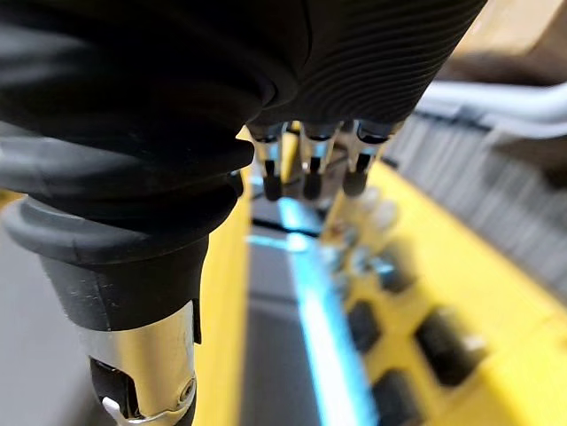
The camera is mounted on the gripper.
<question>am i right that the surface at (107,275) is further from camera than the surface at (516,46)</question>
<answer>Nope.</answer>
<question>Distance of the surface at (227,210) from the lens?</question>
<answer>The camera is 7.6 cm from the surface at (227,210).</answer>
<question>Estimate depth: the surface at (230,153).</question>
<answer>The depth is 6.6 cm.</answer>
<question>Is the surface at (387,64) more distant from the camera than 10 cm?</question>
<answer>Nope.</answer>
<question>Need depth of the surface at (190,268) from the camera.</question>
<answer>8.1 cm or so.</answer>
